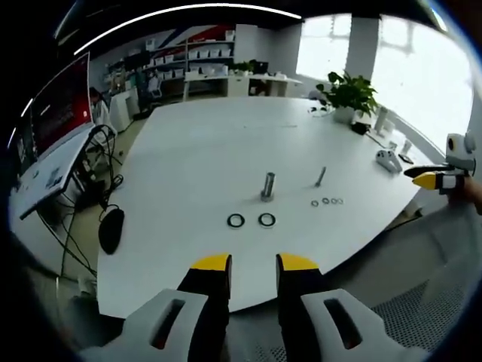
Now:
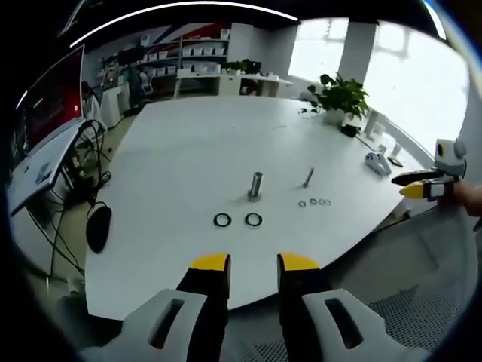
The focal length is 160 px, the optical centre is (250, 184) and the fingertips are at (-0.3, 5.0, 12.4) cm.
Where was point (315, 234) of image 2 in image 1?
[327, 233]
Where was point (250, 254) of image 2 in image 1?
[263, 254]
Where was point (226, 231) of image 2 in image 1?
[240, 231]
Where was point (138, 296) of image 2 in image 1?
[149, 296]
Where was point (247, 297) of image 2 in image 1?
[258, 297]
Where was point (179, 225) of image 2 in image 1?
[192, 226]
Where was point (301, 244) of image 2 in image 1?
[314, 243]
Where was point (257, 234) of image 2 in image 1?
[270, 234]
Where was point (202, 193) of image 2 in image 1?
[214, 194]
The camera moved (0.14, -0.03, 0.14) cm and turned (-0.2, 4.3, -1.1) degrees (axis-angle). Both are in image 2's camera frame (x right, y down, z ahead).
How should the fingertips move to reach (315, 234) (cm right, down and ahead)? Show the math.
Match in image 1: (327, 233)
Lens distortion: too large to triangulate
Depth ≈ 30.8 cm
Right of the camera ≈ 13.6 cm
Down from the camera ≈ 10.6 cm
From the fingertips = (right, down, depth) - fingertips = (13.6, 10.6, 30.8) - (-0.3, 5.0, 12.4) = (13.9, 5.6, 18.4) cm
Would the fingertips close on that exact spot? no
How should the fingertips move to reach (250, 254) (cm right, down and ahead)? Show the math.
Match in image 1: (263, 254)
Lens distortion: small
Without the rotation = (263, 254) rotated by (0.2, -4.3, 1.1) degrees = (250, 253)
Parallax in y = 253 - 254 = -1 px, too small to triangulate
Depth ≈ 26.3 cm
Right of the camera ≈ -0.1 cm
Down from the camera ≈ 12.4 cm
From the fingertips = (right, down, depth) - fingertips = (-0.1, 12.4, 26.3) - (-0.3, 5.0, 12.4) = (0.2, 7.4, 13.9) cm
Would the fingertips close on that exact spot? no
